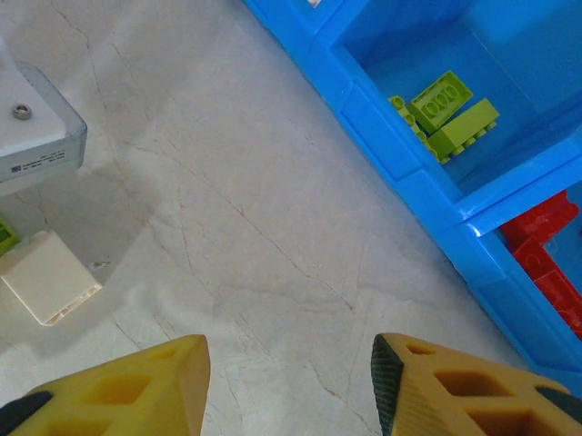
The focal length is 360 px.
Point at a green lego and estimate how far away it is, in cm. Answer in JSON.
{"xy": [476, 122], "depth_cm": 28.0}
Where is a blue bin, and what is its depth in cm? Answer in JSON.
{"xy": [365, 52], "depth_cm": 27.5}
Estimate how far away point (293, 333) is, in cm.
22.4
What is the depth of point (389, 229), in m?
0.268
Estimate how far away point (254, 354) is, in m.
0.214
